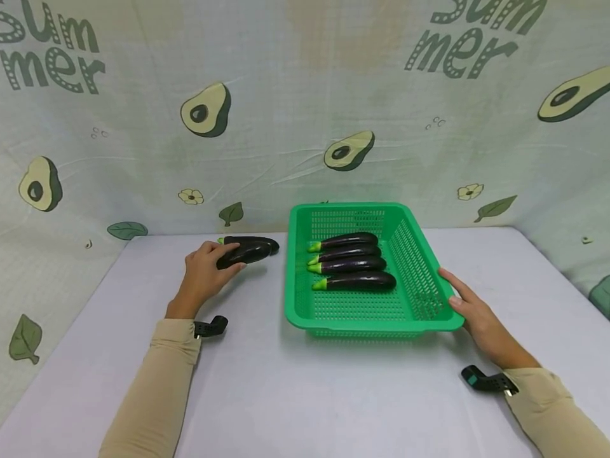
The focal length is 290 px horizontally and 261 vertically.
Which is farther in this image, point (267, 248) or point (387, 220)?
point (387, 220)

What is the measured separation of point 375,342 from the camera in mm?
525

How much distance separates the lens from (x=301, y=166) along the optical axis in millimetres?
595

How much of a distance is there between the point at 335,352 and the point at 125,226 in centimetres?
60.2

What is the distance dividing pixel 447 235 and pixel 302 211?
36.7cm

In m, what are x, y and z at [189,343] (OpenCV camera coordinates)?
(-0.181, 0.199, 0.444)

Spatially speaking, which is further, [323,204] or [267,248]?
[323,204]

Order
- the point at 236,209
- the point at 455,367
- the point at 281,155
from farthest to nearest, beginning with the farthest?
1. the point at 236,209
2. the point at 281,155
3. the point at 455,367

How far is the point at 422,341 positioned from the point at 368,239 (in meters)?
0.273

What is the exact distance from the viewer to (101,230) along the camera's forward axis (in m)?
0.642

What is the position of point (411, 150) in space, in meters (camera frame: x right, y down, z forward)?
(0.204, -0.168, 0.578)

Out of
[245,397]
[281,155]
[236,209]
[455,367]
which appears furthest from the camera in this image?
[236,209]

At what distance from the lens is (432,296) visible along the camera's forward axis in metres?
0.507

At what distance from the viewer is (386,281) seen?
1.929ft

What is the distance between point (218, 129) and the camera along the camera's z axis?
516 millimetres

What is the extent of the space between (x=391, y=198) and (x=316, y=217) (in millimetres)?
177

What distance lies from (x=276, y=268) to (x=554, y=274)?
1.951ft

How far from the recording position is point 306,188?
65.2 centimetres

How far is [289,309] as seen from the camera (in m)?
0.453

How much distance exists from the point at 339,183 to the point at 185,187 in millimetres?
339

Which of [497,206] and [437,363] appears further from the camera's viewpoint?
[497,206]

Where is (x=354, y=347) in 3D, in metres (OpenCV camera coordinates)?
(0.086, 0.229, 0.516)

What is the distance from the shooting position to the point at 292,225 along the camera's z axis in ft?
2.027
